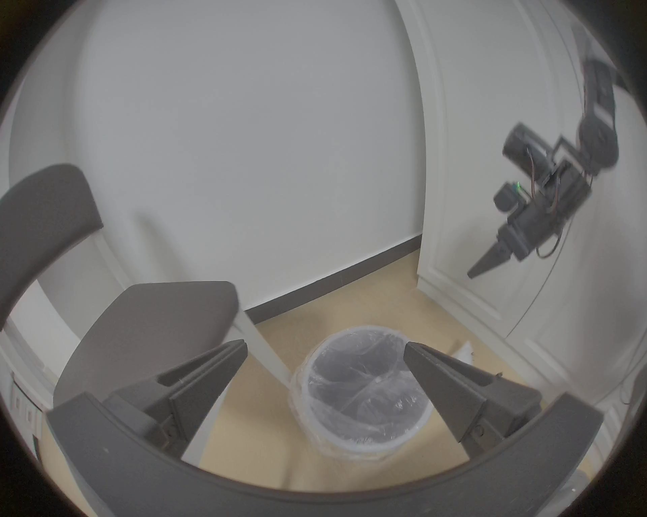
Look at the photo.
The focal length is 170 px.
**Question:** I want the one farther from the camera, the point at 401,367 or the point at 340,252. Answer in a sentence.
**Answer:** In this photo, of the point at 401,367 and the point at 340,252, the more distant one is the point at 340,252.

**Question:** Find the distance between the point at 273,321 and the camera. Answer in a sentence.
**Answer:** The distance between the lens and the point at 273,321 is 69 cm.

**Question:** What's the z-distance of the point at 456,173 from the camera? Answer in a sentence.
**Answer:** The camera sees the point at 456,173 at a depth of 35 cm.

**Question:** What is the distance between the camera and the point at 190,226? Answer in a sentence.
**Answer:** Measured from the camera, the point at 190,226 is 44 cm away.

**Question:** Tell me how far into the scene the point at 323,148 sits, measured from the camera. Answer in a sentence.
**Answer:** The picture puts the point at 323,148 at a depth of 50 cm.

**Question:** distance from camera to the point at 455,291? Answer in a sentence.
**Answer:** From where the picture was taken, the point at 455,291 is about 49 cm away.

